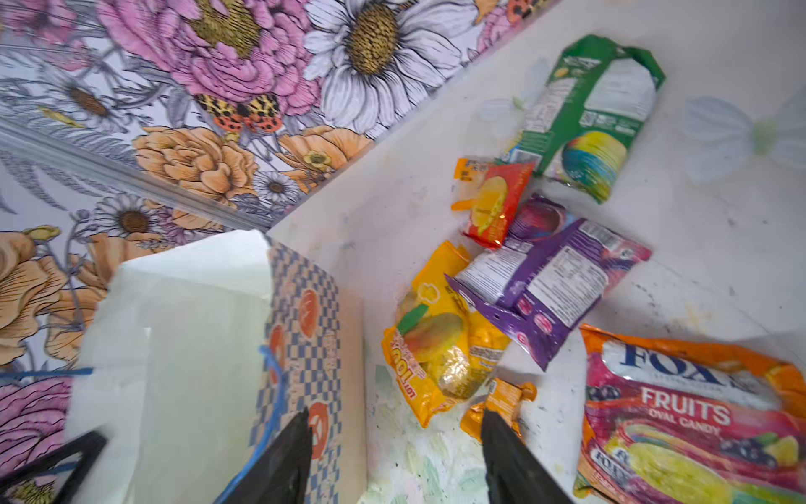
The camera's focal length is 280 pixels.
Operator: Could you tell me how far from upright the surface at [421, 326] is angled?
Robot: 89°
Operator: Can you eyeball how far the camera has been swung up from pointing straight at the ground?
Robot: 44°
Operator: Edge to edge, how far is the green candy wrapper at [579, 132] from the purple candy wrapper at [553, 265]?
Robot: 1.9 centimeters
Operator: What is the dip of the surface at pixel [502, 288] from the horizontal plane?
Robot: 8°
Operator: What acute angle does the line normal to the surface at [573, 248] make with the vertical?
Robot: 29°
